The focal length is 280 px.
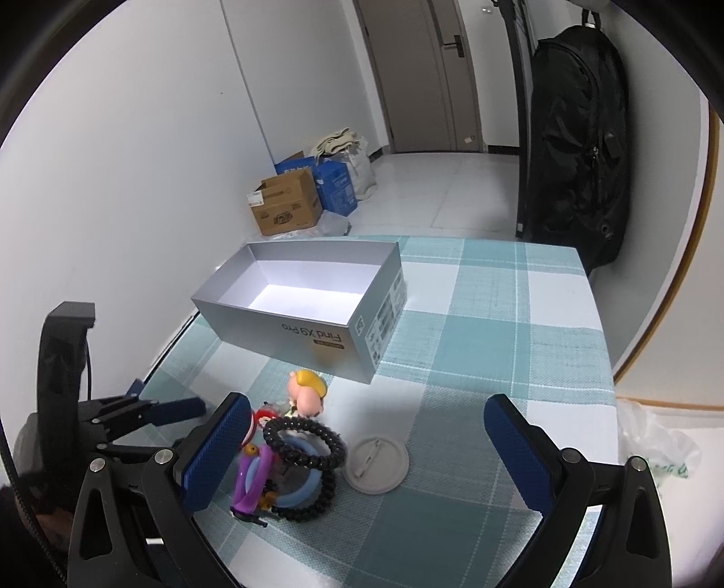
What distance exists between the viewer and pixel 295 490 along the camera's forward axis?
149mm

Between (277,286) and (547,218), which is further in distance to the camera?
(547,218)

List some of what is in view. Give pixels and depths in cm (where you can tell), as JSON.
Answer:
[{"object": "purple ring", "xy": [254, 480]}, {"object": "open grey box", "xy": [290, 326], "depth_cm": 18.2}]

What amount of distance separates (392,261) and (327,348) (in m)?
0.082

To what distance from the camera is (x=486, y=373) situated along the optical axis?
0.599 feet

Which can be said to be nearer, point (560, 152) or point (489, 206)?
point (560, 152)

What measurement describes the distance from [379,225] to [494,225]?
52.5cm

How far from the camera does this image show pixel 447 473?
0.141 m

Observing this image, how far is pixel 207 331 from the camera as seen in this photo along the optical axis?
0.940 feet

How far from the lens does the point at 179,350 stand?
273mm

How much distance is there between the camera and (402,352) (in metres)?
0.215

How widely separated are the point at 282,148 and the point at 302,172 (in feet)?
1.262

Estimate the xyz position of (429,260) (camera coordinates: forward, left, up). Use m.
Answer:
(0.295, -0.065, 0.058)

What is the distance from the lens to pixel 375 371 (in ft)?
0.677

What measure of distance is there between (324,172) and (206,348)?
1175 mm

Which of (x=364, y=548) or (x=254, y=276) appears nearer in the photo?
(x=364, y=548)

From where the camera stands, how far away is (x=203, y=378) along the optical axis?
0.236m

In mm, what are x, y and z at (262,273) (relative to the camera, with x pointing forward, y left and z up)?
(313, 127, 48)
